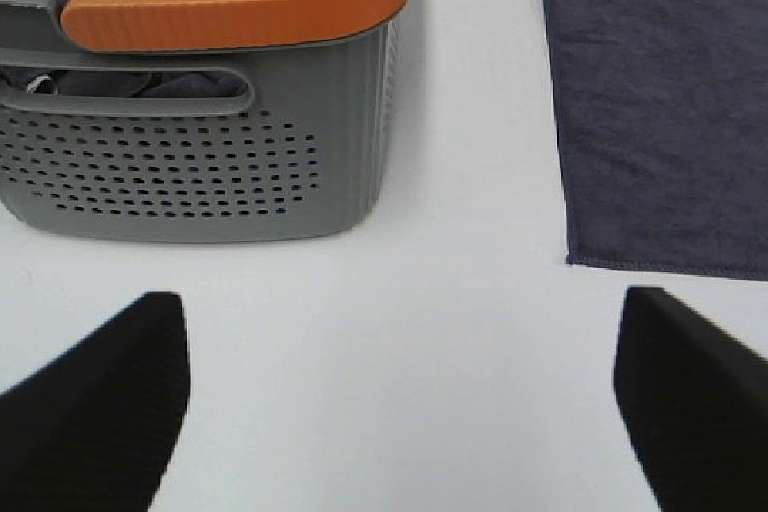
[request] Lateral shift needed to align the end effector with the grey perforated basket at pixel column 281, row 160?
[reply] 6 centimetres to the left
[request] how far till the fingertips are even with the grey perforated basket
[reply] 24 centimetres
